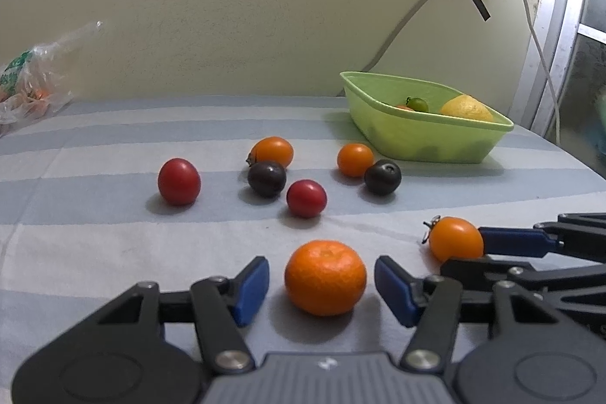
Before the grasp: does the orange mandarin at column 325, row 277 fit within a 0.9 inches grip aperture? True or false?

False

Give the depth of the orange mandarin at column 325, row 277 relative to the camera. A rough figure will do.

Roughly 5 inches

